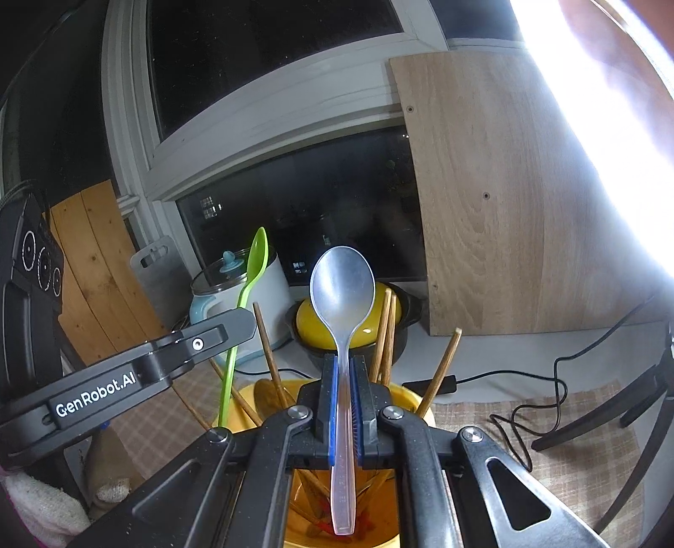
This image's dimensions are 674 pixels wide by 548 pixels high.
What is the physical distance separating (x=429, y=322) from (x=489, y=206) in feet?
0.70

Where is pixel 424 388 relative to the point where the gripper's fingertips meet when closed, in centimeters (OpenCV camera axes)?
(10.3, 8.0, 16.2)

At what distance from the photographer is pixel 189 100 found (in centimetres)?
37.6

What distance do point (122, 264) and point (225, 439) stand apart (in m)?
0.63

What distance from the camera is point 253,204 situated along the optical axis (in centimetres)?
51.5

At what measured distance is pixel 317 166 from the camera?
0.43 metres

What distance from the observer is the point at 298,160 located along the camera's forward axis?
1.414ft

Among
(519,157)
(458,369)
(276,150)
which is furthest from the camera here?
(276,150)

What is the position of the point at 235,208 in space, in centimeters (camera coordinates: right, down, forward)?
(-23.5, -19.3, 53.5)

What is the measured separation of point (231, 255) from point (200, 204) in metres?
0.27

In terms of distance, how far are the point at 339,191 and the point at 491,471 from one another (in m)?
0.46

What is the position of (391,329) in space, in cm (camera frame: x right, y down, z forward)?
(3.1, 2.1, 15.2)

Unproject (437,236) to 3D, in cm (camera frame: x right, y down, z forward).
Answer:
(12.9, -7.6, 32.0)

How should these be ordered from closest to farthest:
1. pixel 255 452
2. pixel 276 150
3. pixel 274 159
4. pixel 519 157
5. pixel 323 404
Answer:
1. pixel 255 452
2. pixel 323 404
3. pixel 519 157
4. pixel 276 150
5. pixel 274 159

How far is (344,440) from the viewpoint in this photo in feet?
0.29

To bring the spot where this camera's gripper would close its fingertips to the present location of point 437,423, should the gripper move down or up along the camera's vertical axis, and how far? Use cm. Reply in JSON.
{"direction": "down", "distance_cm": 11.1}

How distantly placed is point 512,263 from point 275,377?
32.0cm

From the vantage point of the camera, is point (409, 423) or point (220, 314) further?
point (220, 314)

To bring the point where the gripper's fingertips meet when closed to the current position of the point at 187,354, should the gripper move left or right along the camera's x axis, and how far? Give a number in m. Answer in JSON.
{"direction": "left", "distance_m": 0.071}

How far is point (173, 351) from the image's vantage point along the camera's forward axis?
9.3cm

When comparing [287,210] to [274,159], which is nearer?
[274,159]

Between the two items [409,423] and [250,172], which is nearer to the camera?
[409,423]

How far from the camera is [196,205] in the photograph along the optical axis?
0.56m

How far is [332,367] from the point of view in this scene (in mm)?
109

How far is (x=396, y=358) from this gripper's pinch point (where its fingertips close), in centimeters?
24.1

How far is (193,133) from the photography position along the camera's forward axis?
39.3cm

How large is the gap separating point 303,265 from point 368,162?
26.1 centimetres
